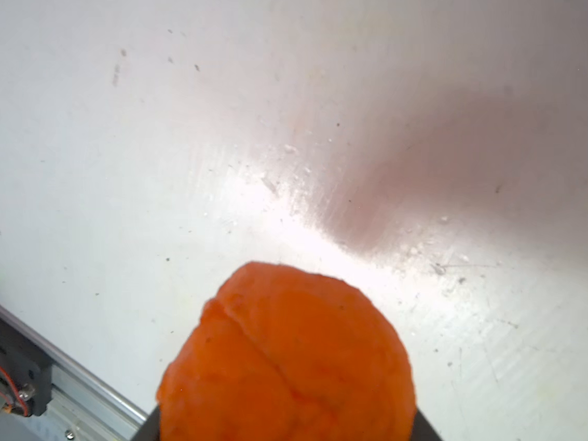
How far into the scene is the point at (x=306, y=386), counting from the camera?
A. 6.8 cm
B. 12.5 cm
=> A
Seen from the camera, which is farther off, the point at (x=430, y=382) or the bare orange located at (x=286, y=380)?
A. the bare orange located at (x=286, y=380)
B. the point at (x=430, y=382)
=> B
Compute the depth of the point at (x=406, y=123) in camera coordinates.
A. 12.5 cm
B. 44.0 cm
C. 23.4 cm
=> A
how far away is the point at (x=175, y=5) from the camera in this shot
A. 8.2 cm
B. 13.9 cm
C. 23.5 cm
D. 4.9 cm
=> B
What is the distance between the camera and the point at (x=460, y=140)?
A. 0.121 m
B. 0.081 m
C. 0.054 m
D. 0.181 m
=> A
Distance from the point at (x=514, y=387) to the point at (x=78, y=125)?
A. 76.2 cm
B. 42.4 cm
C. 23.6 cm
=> C
